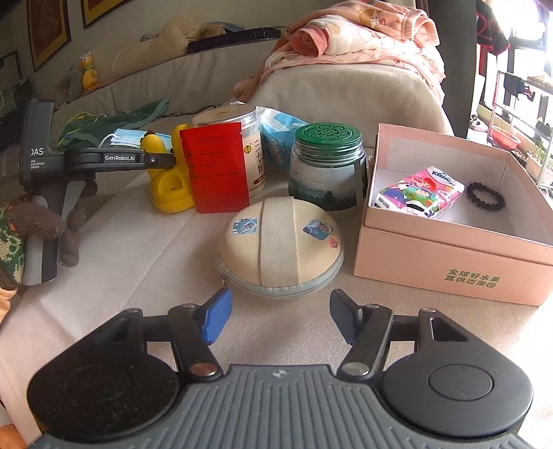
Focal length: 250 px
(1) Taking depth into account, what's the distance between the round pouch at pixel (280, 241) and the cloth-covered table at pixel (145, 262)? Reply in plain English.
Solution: The distance is about 14.7 cm.
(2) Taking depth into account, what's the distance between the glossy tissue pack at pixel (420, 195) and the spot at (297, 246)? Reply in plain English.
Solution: The distance is about 14.2 cm.
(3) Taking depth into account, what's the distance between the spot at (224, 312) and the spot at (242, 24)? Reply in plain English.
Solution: The distance is about 130.5 cm.
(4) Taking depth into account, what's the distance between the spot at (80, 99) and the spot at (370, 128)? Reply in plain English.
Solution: The distance is about 168.5 cm.
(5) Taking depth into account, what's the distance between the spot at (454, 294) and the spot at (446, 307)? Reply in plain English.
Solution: The distance is about 1.7 cm.
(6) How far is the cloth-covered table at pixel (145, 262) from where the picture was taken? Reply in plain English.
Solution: 23.6 cm from the camera.
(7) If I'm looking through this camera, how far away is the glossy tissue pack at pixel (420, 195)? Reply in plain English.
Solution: Close to 22.7 cm.
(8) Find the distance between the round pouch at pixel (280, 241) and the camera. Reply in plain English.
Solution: Maybe 18.4 cm.
